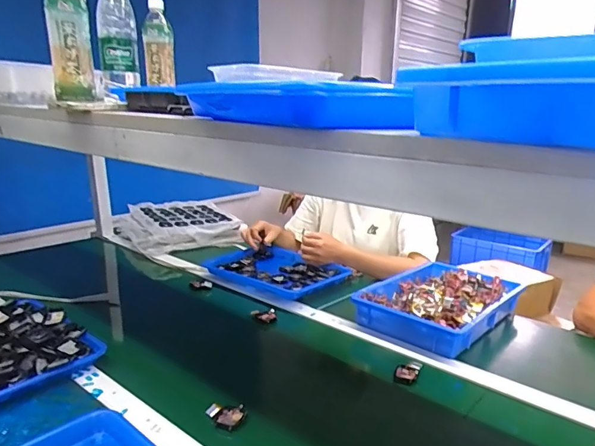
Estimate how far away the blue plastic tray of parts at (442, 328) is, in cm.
102.9
